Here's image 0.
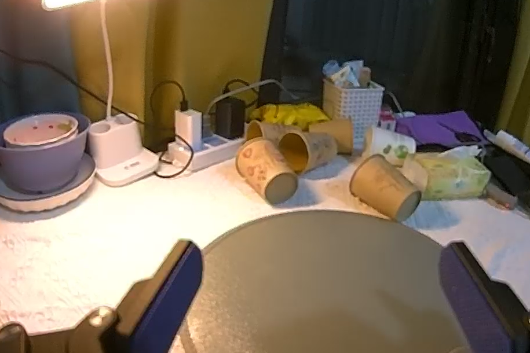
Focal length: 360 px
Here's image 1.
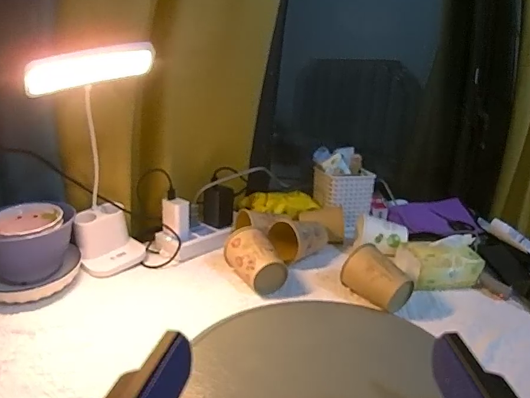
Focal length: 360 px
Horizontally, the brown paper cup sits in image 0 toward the right.
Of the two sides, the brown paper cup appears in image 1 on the right.
